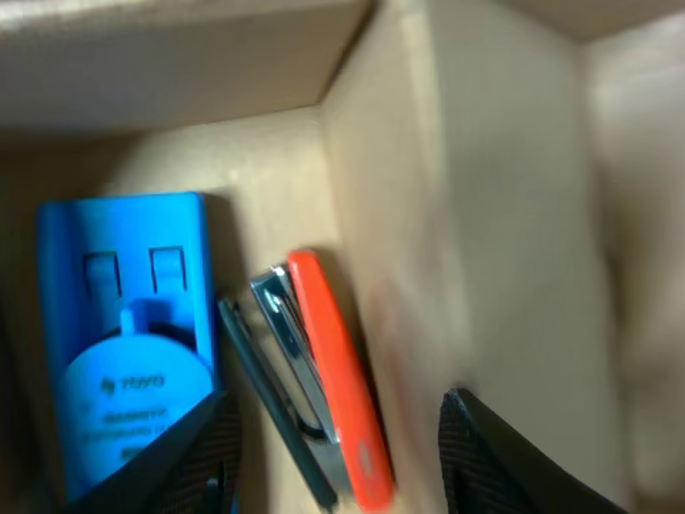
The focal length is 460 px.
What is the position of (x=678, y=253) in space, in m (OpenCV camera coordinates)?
(0.130, -0.001, 0.178)

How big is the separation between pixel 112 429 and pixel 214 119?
0.111 metres

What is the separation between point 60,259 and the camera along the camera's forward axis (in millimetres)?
154

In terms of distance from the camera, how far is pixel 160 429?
154 millimetres

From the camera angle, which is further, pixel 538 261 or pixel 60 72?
pixel 538 261

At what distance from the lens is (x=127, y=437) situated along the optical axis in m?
0.152

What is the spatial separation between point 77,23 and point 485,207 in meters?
0.087

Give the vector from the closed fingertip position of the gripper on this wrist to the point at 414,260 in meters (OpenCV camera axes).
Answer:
(0.018, -0.034, 0.017)

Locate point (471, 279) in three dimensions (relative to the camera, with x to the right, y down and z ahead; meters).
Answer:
(0.028, 0.005, 0.100)

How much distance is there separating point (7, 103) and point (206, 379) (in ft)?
0.316

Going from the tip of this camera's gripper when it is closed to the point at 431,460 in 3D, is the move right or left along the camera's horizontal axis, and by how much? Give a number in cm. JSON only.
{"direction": "right", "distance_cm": 2.6}

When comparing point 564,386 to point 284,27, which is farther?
point 564,386

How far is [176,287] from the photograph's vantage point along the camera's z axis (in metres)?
0.165

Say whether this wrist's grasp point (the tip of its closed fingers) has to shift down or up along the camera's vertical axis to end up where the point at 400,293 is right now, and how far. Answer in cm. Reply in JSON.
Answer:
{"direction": "up", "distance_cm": 2.5}

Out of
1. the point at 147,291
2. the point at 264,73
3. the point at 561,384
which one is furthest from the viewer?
the point at 147,291

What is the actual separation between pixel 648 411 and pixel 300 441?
0.145 meters

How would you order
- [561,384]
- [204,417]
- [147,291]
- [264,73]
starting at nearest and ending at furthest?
[204,417]
[264,73]
[561,384]
[147,291]

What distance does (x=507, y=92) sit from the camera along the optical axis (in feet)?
0.393

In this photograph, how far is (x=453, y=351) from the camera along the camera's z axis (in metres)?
0.100

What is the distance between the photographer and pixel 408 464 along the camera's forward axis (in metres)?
0.157

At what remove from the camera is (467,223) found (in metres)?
0.100

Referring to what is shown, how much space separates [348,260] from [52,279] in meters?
0.103

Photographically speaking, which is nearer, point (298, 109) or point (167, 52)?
point (167, 52)

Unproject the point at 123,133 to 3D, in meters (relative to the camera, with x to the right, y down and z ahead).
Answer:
(-0.077, -0.044, 0.162)

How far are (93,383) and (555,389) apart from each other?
0.144 metres

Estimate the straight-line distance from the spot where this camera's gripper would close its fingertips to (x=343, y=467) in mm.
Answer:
97

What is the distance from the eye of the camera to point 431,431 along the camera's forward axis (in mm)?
124
